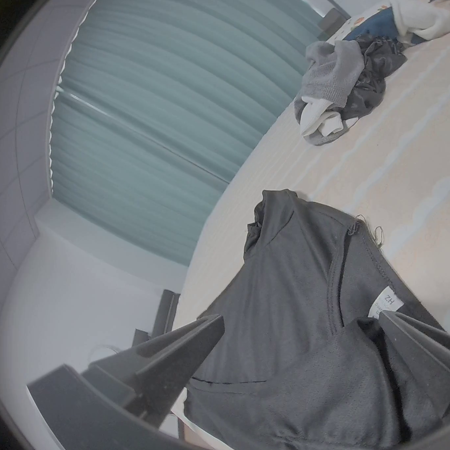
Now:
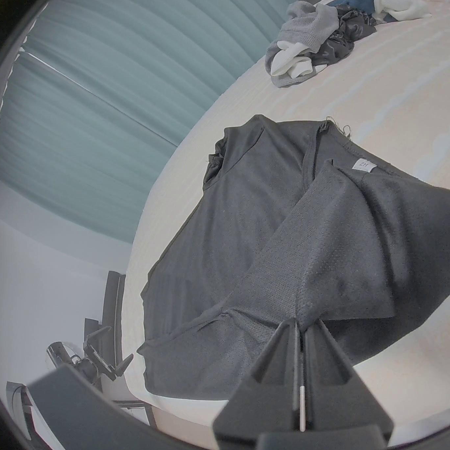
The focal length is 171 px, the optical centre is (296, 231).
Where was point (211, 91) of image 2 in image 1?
[254, 130]
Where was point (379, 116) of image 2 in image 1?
[418, 219]
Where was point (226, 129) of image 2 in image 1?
[264, 192]
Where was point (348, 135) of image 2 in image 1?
[379, 244]
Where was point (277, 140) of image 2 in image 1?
[305, 233]
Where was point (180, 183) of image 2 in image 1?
[227, 233]
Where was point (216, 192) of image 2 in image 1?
[254, 266]
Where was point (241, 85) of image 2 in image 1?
[280, 128]
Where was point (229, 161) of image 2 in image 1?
[266, 233]
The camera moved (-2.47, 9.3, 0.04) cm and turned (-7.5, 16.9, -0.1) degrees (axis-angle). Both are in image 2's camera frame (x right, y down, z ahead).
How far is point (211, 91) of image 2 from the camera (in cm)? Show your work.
Same point in image 1: (254, 130)
Lens distortion: too large to triangulate
Depth ~ 100.6 cm
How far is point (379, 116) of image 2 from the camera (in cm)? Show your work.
Same point in image 1: (418, 219)
Lens distortion: too large to triangulate
Depth ~ 15.0 cm
